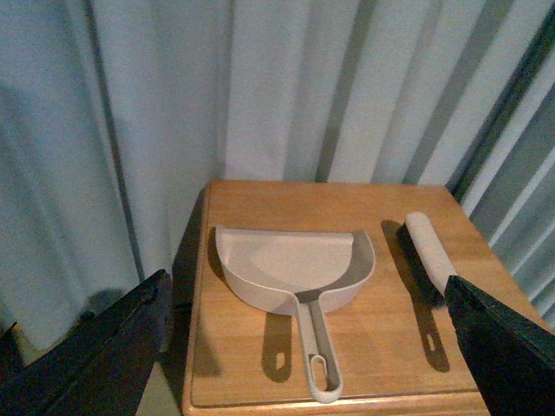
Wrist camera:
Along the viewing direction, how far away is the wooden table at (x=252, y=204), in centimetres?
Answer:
62.0
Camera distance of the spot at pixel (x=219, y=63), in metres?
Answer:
0.523
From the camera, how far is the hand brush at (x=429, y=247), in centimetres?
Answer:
48.1
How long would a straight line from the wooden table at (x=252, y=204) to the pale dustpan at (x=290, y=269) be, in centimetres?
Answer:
16.1
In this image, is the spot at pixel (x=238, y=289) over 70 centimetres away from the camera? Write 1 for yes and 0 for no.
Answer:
0
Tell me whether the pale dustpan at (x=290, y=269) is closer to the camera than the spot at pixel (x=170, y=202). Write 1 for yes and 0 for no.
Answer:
1
